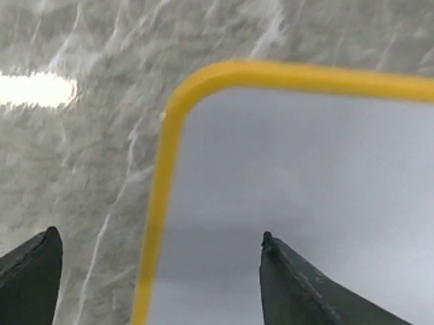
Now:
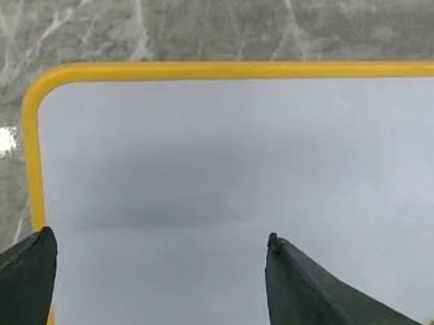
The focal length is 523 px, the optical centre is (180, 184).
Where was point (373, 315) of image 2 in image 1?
on the gripper
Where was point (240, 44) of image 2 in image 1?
[389, 39]
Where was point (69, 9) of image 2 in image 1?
out of view
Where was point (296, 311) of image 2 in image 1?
on the gripper
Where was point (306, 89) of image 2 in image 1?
out of view
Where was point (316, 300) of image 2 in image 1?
on the gripper
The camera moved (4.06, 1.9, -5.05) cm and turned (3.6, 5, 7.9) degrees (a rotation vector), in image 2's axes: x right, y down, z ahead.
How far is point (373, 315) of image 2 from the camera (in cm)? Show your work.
Same point in image 1: it moves with the camera, so can't triangulate
Depth ≈ 9.1 cm
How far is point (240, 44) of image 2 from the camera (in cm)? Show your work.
Same point in image 1: (389, 39)
Lens distortion: small
Without the rotation = (389, 39) rotated by (-3.6, -5, -7.9) degrees = (316, 54)
Shift in x = 316 - 240 = 76 px
Pixels from centre = 316 - 180 = 136 px
Depth = (focal length · move right - pixels from centre · move ahead) / shift = (523 · 4.06 - 136 · (-5.05)) / 76 = (2123.38 - (-686.8)) / 76 = 2810.18 / 76 = 37.0 cm
